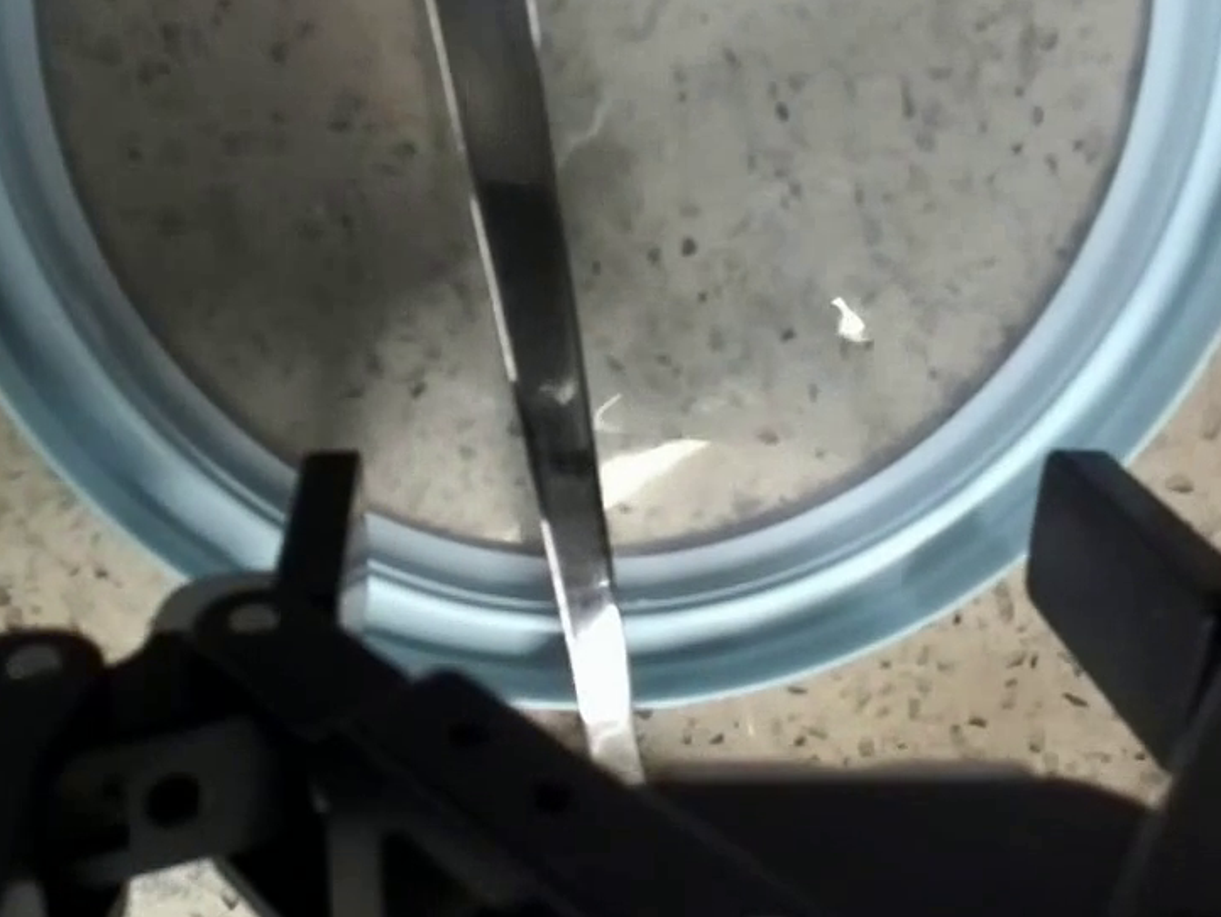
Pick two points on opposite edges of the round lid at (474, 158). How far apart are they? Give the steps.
Physical size ≈ 14.8 cm
Endpoints: (68, 158), (1113, 158)
Size in pixels = 1113 - 68 = 1045 px
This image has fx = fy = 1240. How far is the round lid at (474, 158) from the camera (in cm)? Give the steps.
Distance from the camera = focal length · physical size / size in pixels = 1240 · 14.8 / 1045 = 17.6 cm
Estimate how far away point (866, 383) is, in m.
0.186
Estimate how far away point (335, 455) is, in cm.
15.4
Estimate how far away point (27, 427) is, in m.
0.158
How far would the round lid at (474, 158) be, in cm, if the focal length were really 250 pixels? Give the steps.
Distance from the camera = focal length · physical size / size in pixels = 250 · 14.8 / 1045 = 3.5 cm
